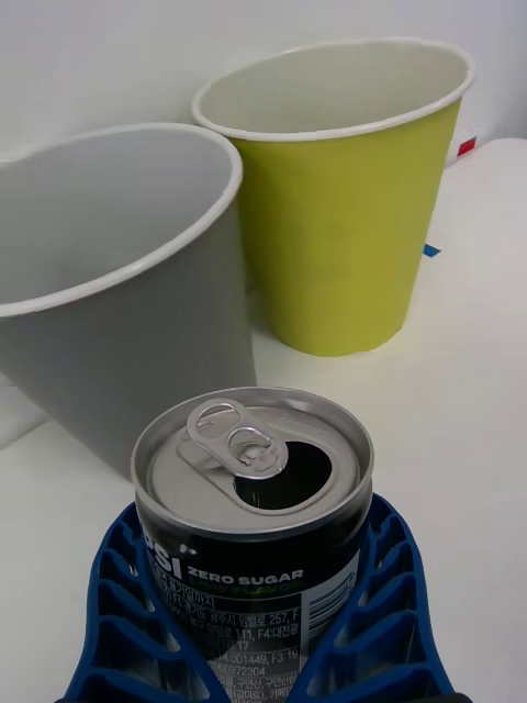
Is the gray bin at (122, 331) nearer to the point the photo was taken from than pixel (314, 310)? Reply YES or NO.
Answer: YES.
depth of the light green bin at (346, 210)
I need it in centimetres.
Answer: Looking through the camera, the light green bin at (346, 210) is about 30.6 centimetres away.
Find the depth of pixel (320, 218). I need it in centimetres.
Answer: From the lens, pixel (320, 218) is about 31.1 centimetres away.
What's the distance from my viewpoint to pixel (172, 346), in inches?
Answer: Pixel (172, 346) sits 10.0 inches from the camera.
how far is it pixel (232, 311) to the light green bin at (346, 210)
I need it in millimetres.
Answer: A straight line from pixel (232, 311) to the light green bin at (346, 210) would be 111 millimetres long.
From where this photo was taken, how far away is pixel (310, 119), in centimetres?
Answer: Pixel (310, 119) is at a depth of 41.2 centimetres.
